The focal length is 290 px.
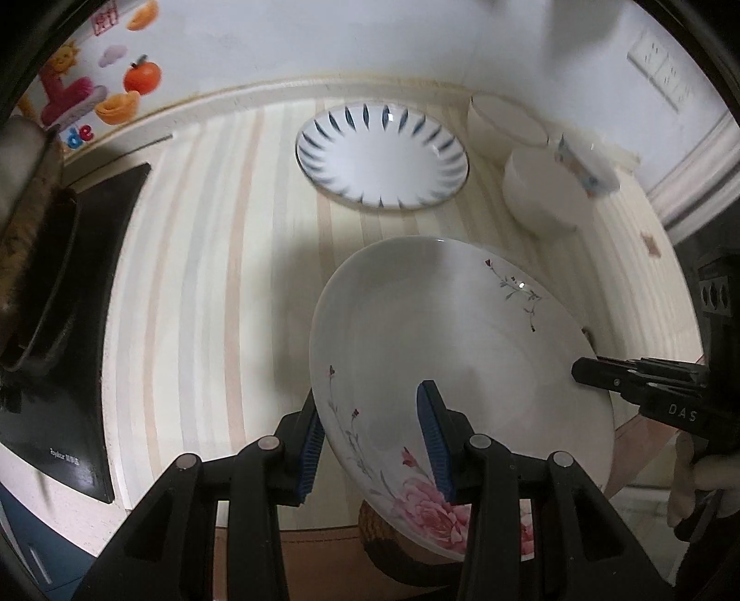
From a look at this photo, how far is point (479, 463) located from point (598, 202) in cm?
58.4

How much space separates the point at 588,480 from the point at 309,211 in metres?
0.316

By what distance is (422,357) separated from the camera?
16.0cm

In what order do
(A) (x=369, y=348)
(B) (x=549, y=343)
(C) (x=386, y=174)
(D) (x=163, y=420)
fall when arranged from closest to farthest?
(A) (x=369, y=348)
(B) (x=549, y=343)
(D) (x=163, y=420)
(C) (x=386, y=174)

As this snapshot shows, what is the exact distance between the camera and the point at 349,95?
1.027 ft

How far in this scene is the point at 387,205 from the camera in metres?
0.302

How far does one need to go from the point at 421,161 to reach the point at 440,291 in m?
0.254

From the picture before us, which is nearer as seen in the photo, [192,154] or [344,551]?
[344,551]

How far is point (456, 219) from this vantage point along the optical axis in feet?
1.024

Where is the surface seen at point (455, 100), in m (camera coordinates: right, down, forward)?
(0.130, -0.332, 0.335)

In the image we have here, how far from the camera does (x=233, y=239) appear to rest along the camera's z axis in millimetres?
271

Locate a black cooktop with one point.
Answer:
[60, 370]

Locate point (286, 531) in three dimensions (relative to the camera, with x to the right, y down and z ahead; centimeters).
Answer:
(-7.4, 19.2, 18.6)

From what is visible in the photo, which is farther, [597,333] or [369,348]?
[597,333]

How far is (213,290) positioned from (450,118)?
416 millimetres

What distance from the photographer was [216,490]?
0.061 m

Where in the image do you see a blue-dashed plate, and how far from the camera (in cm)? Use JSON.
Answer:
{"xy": [382, 155], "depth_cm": 32.9}

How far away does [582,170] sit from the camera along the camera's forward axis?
32.0 cm

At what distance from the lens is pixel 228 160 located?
12.08 inches
